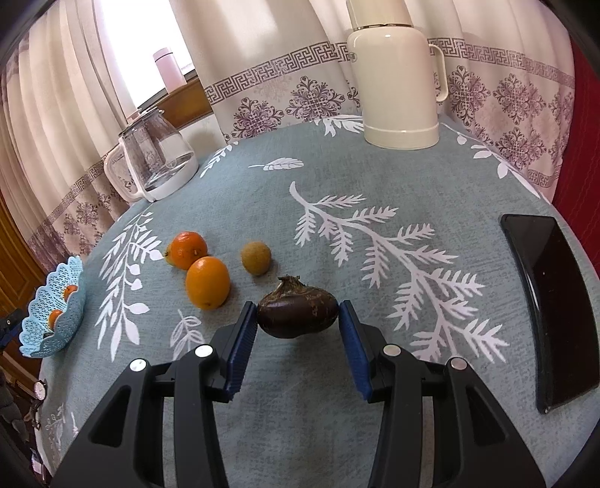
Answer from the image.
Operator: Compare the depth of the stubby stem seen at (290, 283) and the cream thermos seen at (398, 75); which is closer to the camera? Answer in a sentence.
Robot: Of the cream thermos seen at (398, 75) and the stubby stem seen at (290, 283), the one nearer the lens is the stubby stem.
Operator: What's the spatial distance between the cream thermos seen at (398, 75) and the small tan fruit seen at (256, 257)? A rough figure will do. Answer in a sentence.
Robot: The direct distance between the cream thermos seen at (398, 75) and the small tan fruit seen at (256, 257) works out to 0.28 m.
